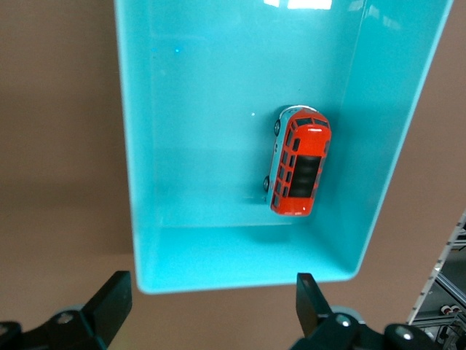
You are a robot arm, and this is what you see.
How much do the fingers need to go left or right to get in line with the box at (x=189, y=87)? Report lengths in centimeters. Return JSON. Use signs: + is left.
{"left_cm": 3.5}
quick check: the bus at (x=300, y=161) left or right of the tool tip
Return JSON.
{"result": "right"}
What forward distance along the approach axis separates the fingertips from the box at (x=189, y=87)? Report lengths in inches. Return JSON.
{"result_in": 5.8}
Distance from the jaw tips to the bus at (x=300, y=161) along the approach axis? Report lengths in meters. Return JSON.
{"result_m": 0.143}
